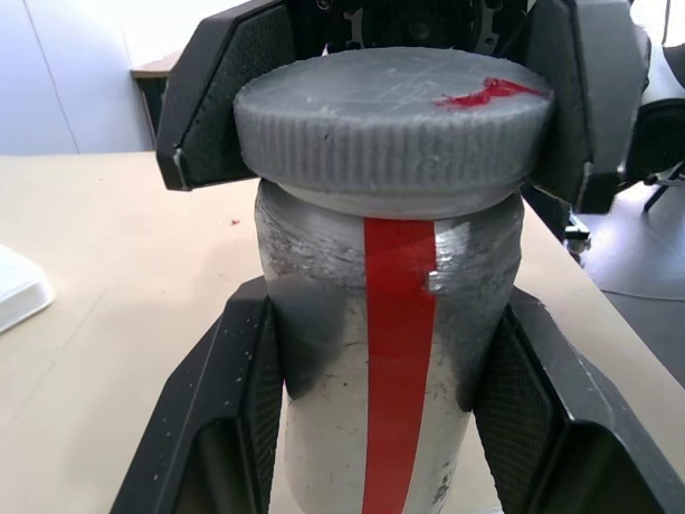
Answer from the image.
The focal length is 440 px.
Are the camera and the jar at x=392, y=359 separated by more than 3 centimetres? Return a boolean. true
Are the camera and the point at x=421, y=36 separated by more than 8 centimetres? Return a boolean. true
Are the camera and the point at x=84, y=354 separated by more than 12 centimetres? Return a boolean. true
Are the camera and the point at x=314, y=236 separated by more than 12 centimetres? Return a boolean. false
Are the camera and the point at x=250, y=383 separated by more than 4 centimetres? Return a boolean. true
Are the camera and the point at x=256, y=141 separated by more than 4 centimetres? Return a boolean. true
